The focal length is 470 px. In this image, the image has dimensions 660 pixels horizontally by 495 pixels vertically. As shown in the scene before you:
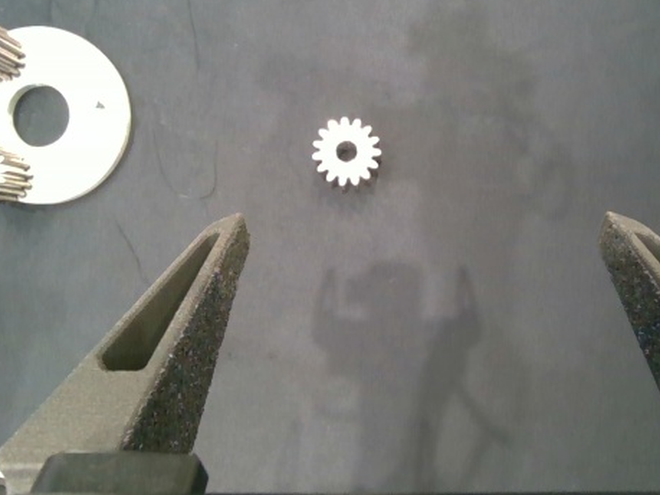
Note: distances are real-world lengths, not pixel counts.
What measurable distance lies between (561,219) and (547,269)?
1.64 inches

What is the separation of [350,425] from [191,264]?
300 millimetres

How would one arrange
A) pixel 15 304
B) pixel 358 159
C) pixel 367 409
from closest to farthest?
pixel 358 159 < pixel 367 409 < pixel 15 304

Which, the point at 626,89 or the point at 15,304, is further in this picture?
the point at 15,304

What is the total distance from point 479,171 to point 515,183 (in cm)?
3.0

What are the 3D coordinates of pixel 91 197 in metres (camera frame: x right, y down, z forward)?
(-0.189, -0.040, 0.395)

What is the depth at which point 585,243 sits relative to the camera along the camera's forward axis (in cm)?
35.1

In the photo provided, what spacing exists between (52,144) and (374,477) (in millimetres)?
364

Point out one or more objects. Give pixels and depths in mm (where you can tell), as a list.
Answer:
- ring plate (78, 134)
- larger gear (347, 153): 360 mm

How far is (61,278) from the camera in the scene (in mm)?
397

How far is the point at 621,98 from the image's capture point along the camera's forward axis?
13.71 inches

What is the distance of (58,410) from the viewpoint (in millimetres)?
75

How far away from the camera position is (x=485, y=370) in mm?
359

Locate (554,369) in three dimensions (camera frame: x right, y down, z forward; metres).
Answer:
(0.178, 0.097, 0.353)

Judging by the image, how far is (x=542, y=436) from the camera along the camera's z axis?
35.3 centimetres

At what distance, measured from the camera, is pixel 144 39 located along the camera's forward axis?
39.1cm

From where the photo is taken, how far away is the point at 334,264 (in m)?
0.373
